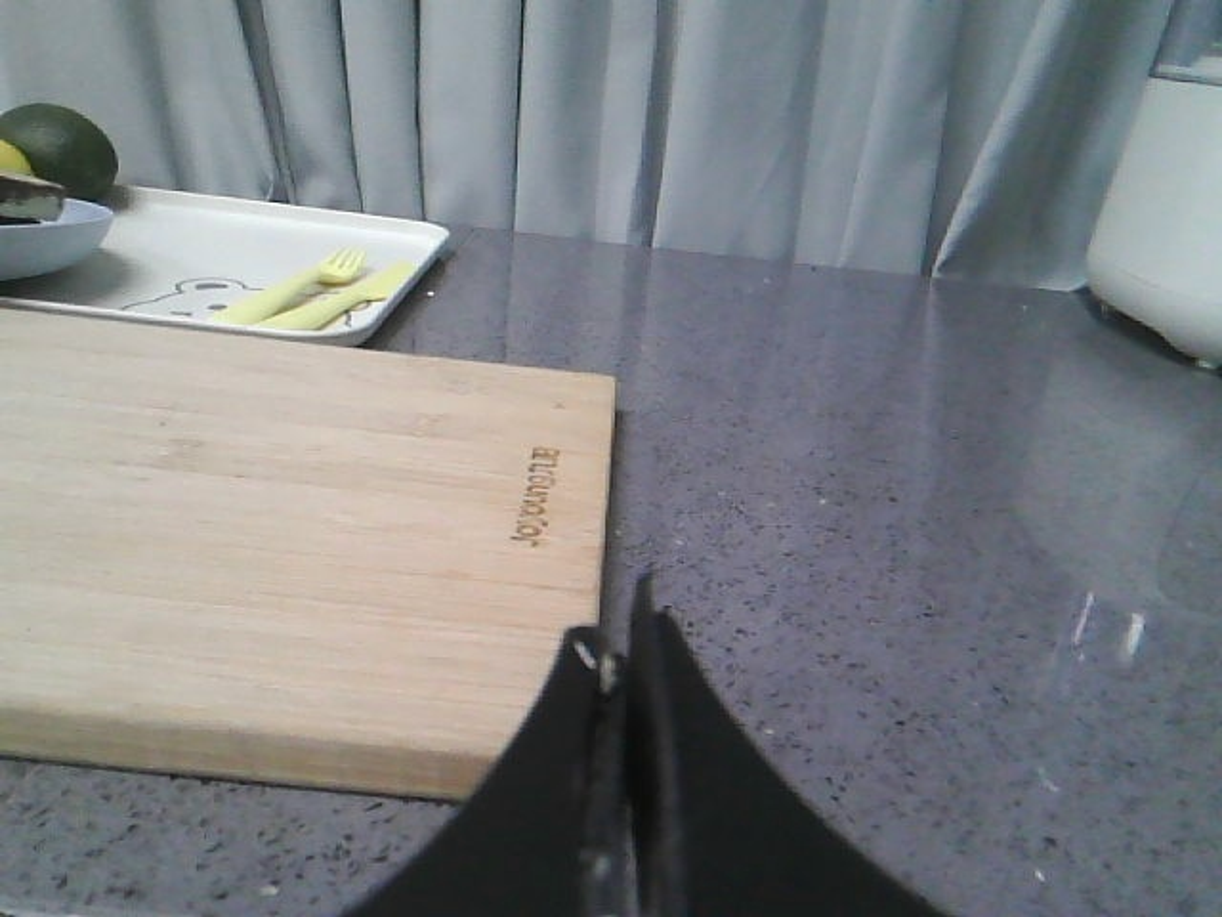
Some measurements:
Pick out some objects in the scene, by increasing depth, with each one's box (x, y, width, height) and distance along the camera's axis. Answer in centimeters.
- wooden cutting board: [0, 308, 615, 489]; 26.3 cm
- light blue bowl: [0, 199, 113, 82]; 45.6 cm
- yellow-green plastic utensil: [256, 262, 160, 69]; 48.6 cm
- white tray: [0, 187, 449, 159]; 57.0 cm
- yellow-green plastic utensil: [212, 248, 153, 77]; 57.2 cm
- white cylindrical container: [1086, 42, 136, 325]; 59.2 cm
- gray curtain: [0, 0, 1170, 288]; 71.7 cm

